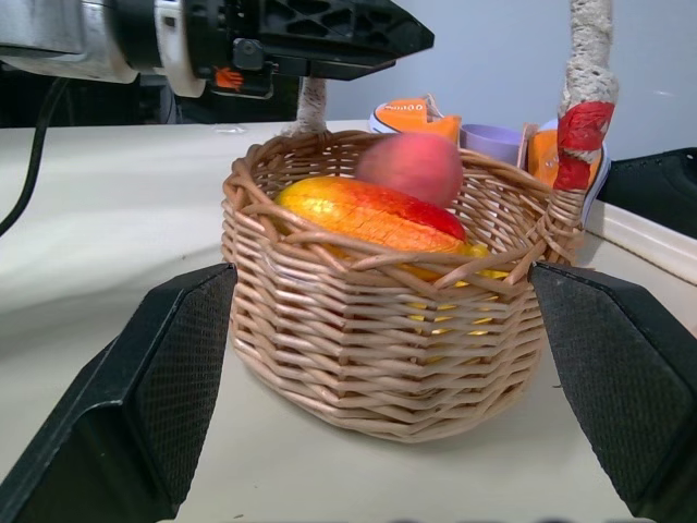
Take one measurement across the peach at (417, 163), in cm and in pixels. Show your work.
Actual span ≈ 6.6 cm
Endpoints: (371, 148), (462, 178)
Apparent span = √((462 − 371)² + (178 − 148)²) = 96 px
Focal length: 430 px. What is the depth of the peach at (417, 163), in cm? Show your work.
Distance = focal length × actual span / apparent span = 430 × 6.6 / 96 = 29.6 cm
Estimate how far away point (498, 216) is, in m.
0.303
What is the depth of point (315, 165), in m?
0.309
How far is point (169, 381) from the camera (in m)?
0.065
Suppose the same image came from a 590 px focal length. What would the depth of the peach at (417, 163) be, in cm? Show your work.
Distance = focal length × actual span / apparent span = 590 × 6.6 / 96 = 40.6 cm
